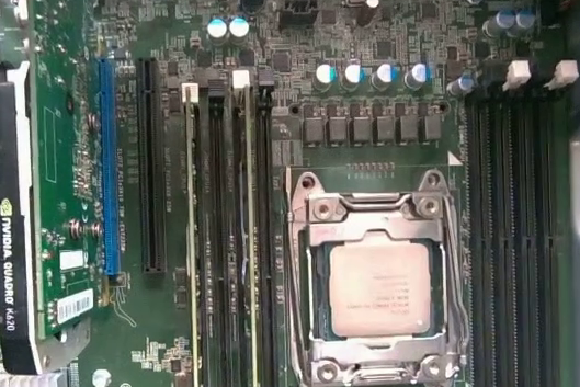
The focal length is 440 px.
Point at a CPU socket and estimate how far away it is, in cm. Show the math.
Position in the image: (379, 318)
Edge pixels: (371, 193), (381, 385)
Span in the image = √((381 − 371)² + (385 − 193)²) = 192 px
Actual span ≈ 8.4 cm
Distance from the camera = focal length × actual span / span in the image = 440 × 8.4 / 192 = 19.2 cm
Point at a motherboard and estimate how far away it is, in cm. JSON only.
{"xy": [179, 201], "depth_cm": 19.0}
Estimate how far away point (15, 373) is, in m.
0.124
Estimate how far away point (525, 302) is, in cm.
19.1
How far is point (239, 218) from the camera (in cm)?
18.8
